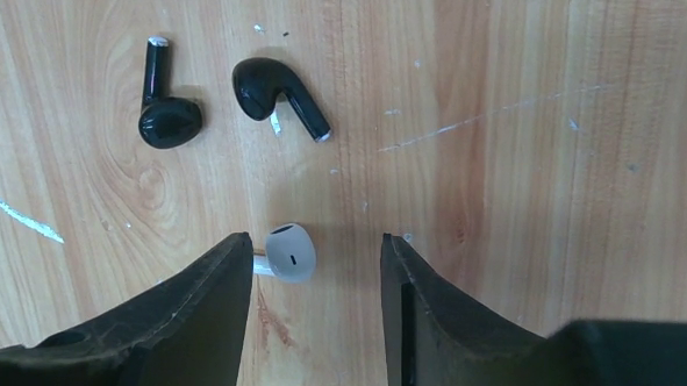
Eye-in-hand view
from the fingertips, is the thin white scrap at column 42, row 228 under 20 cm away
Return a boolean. true
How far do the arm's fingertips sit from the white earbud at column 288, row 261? 1.7 cm
